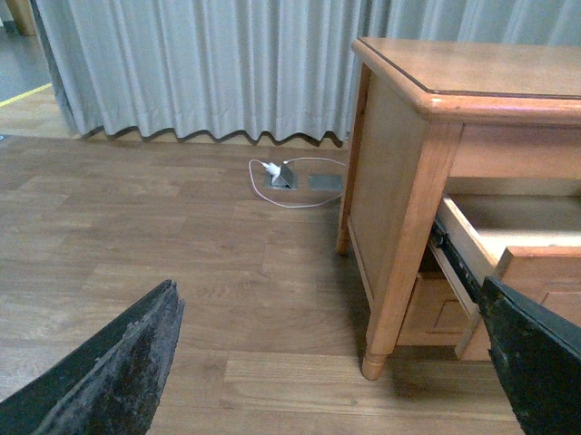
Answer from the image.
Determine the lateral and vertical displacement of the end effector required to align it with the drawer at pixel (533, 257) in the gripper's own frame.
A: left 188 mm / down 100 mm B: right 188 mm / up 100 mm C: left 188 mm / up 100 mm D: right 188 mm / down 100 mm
D
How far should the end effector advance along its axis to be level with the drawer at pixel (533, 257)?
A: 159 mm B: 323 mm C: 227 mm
A
